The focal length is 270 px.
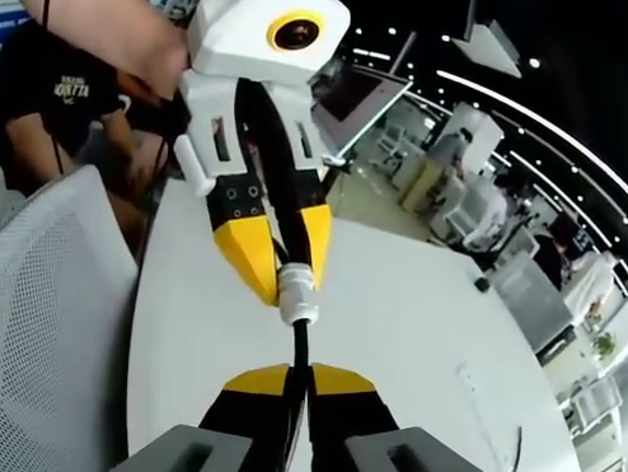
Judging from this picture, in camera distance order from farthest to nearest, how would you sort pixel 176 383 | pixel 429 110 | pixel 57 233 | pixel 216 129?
1. pixel 429 110
2. pixel 176 383
3. pixel 57 233
4. pixel 216 129

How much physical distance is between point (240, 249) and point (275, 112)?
89mm

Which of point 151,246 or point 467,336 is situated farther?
point 467,336

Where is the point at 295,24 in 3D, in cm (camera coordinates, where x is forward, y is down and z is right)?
(11.0, -11.2, -0.7)

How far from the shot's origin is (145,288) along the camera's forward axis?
0.968 feet

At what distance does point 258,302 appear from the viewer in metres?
0.38

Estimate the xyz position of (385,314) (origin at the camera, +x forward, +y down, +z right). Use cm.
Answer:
(49.2, 15.1, 14.0)

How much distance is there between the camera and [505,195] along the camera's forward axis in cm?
246.6

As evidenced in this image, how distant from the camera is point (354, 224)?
71.7cm

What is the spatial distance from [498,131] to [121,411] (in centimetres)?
648.9

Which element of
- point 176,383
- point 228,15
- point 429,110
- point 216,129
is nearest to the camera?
point 228,15

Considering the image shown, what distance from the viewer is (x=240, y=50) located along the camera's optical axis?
0.373ft

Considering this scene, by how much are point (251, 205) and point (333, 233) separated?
1.664 feet

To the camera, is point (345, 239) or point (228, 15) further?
point (345, 239)

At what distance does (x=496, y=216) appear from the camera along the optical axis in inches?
91.91

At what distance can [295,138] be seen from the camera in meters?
0.16

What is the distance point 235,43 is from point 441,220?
3.34m

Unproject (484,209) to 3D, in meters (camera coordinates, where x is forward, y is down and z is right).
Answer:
(2.371, -0.268, 1.779)

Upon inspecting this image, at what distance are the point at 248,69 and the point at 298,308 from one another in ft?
0.44

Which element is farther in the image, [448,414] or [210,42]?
[448,414]

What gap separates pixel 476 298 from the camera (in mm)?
775

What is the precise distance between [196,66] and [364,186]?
11.423ft

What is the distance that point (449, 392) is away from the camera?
396mm
